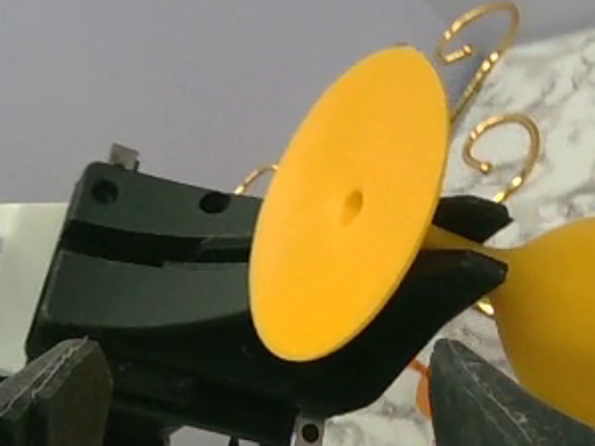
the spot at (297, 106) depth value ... 0.941m
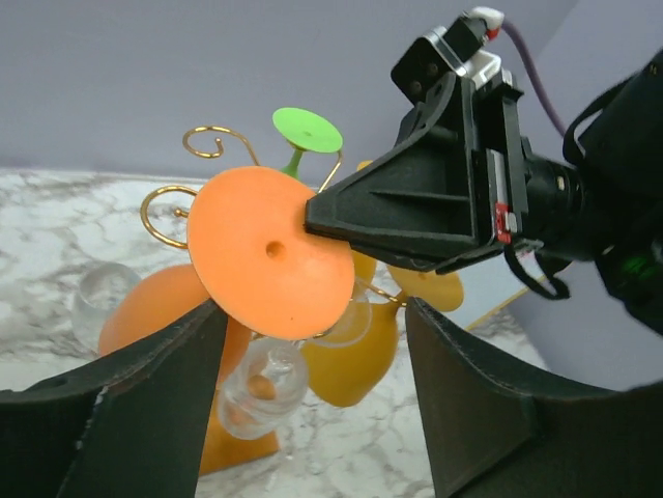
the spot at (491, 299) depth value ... 0.754m
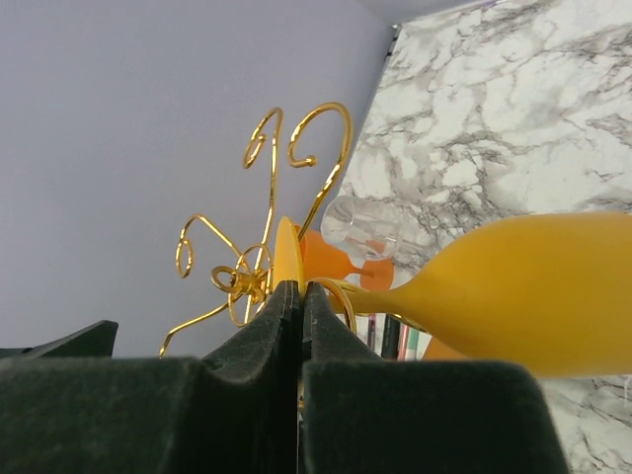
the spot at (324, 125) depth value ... 0.762m
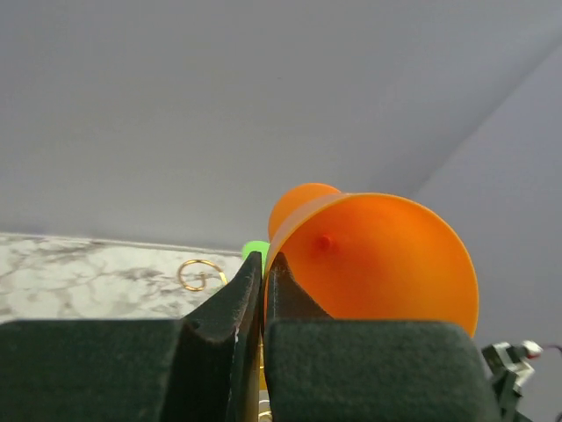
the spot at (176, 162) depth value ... 0.699m
